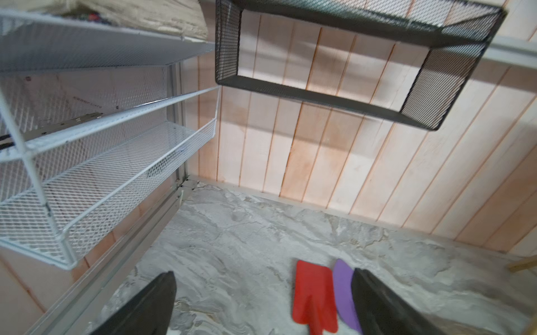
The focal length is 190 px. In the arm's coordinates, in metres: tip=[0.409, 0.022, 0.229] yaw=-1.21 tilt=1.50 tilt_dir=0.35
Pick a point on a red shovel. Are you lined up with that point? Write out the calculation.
Red shovel: pixel (312, 290)
Going straight down, the gripper lands: below the picture
Error right in the picture ≈ 0.116 m
Error up in the picture ≈ 0.114 m
Picture right, in the arm's axes = (cos(yaw), sin(yaw)) = (cos(-1.21), sin(-1.21)) = (0.353, -0.936)
Picture up, in the arm's axes = (-sin(yaw), cos(yaw)) = (0.936, 0.353)
Move = error right × picture right + error up × picture up = 0.116 × (0.353, -0.936) + 0.114 × (0.936, 0.353) = (0.148, -0.068) m
New position = tip + move = (0.409, 0.022) + (0.148, -0.068) = (0.557, -0.046) m
Distance to move = √(0.148² + (-0.068)²) = 0.163 m
Lined up (within 0.02 m)? 0.163 ≥ 0.02, so no
